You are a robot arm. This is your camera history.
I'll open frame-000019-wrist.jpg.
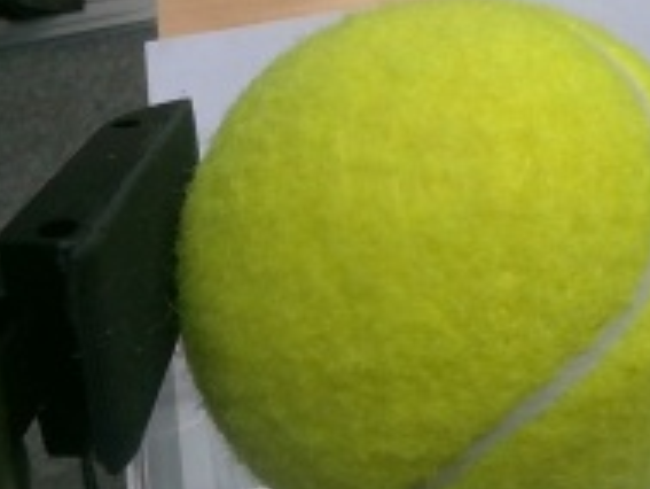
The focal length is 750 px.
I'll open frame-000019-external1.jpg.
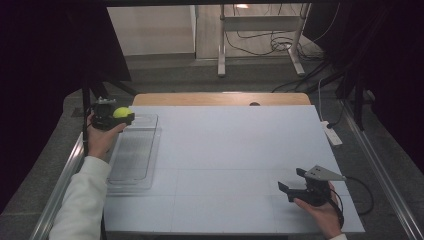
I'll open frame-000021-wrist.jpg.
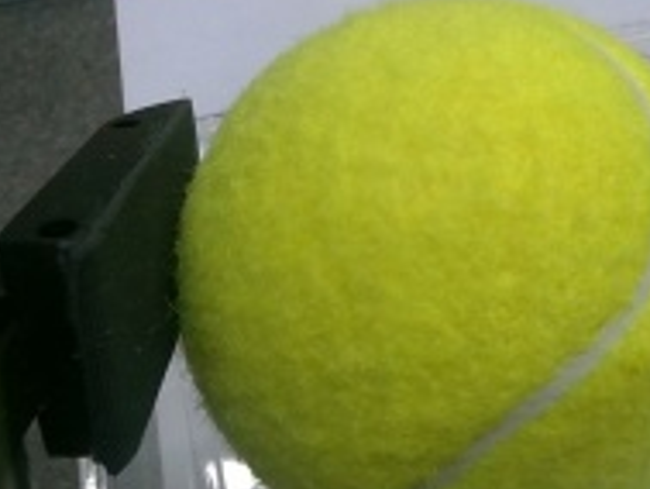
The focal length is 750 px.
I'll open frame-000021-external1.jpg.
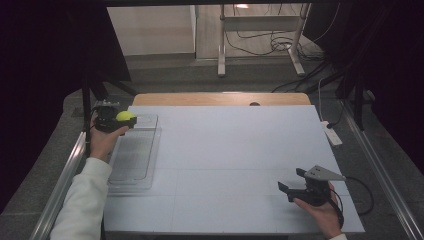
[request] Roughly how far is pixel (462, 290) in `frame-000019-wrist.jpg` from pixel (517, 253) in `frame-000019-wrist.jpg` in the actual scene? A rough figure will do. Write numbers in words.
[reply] Seven millimetres.
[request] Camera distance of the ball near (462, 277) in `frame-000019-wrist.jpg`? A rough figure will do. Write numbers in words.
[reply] Seventy-six millimetres.
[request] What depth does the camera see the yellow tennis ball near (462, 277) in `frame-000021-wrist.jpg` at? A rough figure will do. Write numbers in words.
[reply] Seventy-seven millimetres.
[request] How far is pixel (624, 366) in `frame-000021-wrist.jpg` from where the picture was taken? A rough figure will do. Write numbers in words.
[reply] Seventy-six millimetres.
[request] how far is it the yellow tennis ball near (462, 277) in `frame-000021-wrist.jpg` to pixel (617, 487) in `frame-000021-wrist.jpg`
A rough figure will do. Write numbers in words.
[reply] Thirty millimetres.
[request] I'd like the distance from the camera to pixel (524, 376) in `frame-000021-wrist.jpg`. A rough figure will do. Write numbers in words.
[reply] Seventy-six millimetres.
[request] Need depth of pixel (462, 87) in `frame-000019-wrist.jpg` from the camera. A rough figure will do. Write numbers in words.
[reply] Eighty-two millimetres.
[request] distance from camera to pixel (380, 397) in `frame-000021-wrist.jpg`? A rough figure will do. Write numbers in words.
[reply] Seventy-nine millimetres.
